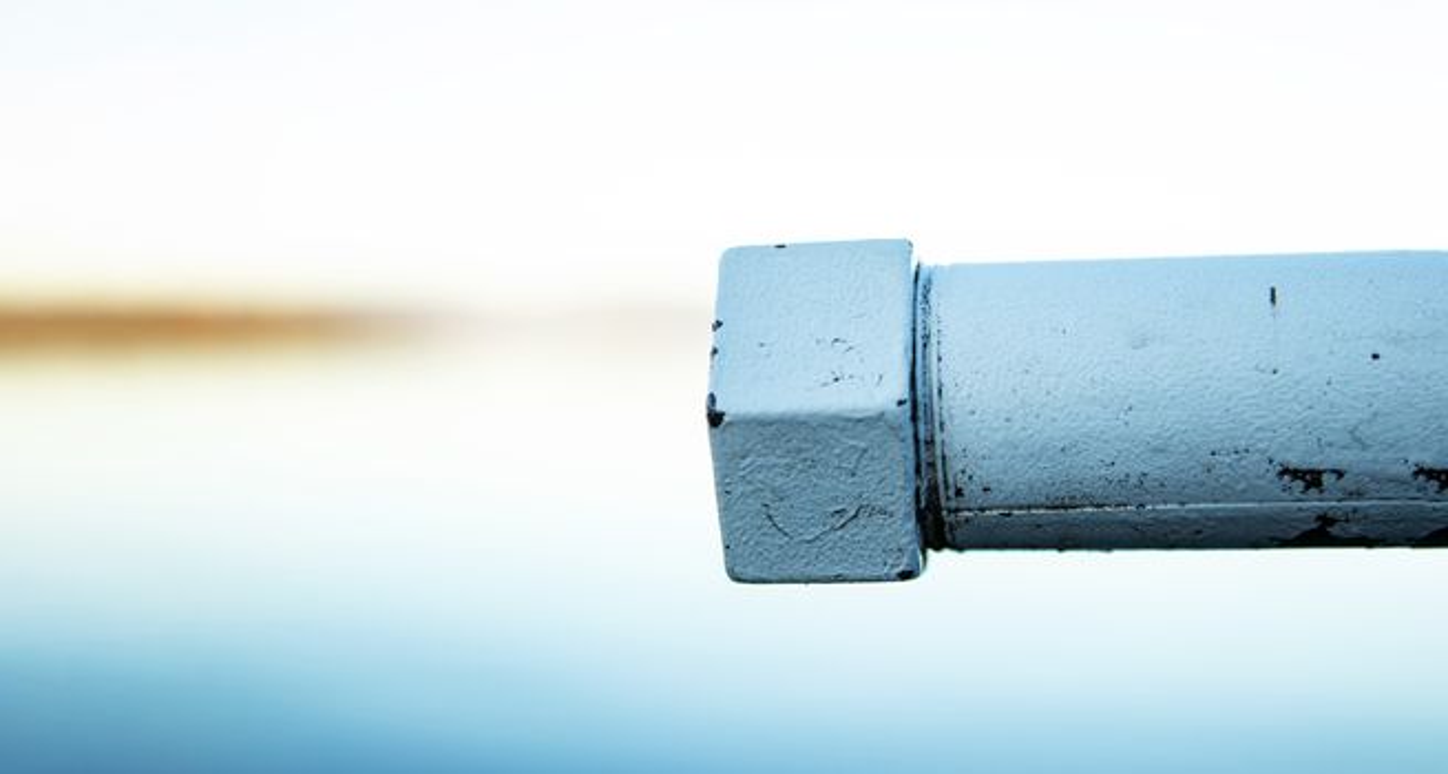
Depth reading at the point at (1243, 436)?
(A) 0.136 m (B) 0.229 m (C) 0.388 m
Answer:
C
What's the straight distance from the square end cap @ (814, 410) over to the point at (1243, 436)?
(A) 0.110 m (B) 0.073 m
Answer:
B
Based on this photo, what's the distance between the point at (1351, 350) and the point at (814, 509)?
(A) 0.095 m (B) 0.047 m (C) 0.024 m (D) 0.192 m
Answer:
A
Quick one: depth of the square end cap?
(A) 0.835 m (B) 0.411 m
Answer:
B
